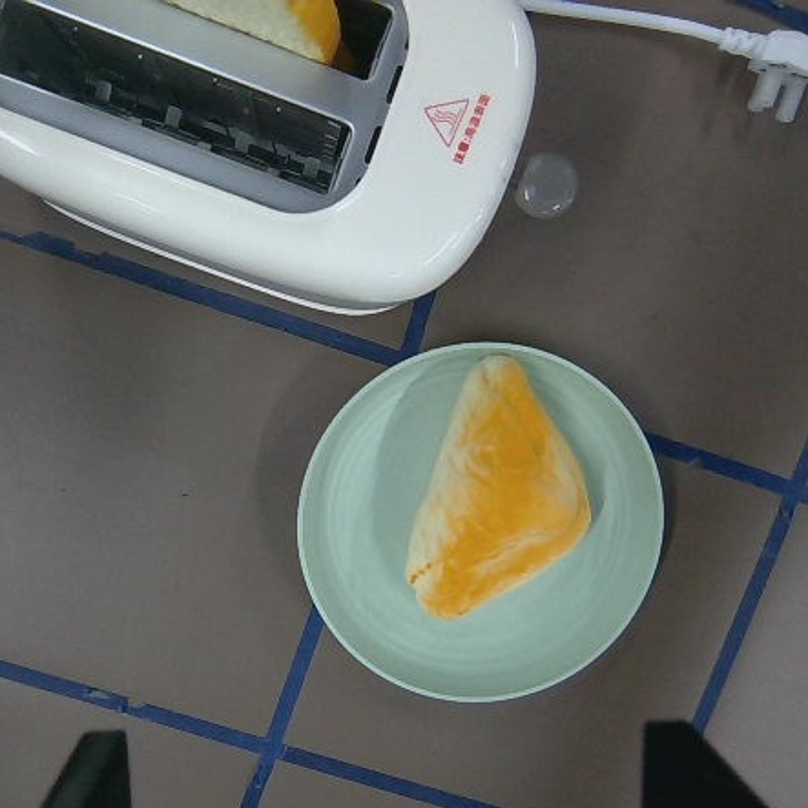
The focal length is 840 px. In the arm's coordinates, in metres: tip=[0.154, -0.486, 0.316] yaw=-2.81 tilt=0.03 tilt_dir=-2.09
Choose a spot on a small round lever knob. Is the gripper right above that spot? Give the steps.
Small round lever knob: at (548, 183)
Going straight down, the gripper lands at: (330, 502)
Gap right in the image ≈ 0.080 m
Gap up in the image ≈ 0.143 m
Image right, in the arm's axes = (cos(yaw), sin(yaw)) = (cos(-2.81), sin(-2.81)) = (-0.946, -0.326)
Image up, in the arm's axes = (-sin(yaw), cos(yaw)) = (0.326, -0.946)
Move = gap right × image right + gap up × image up = 0.080 × (-0.946, -0.326) + 0.143 × (0.326, -0.946) = (-0.029, -0.161) m
Target = tip + move = (0.154, -0.486) + (-0.029, -0.161) = (0.125, -0.647) m
Distance to move = √((-0.029)² + (-0.161)²) = 0.164 m
Lined up (within 0.02 m)? 0.164 ≥ 0.02, so no
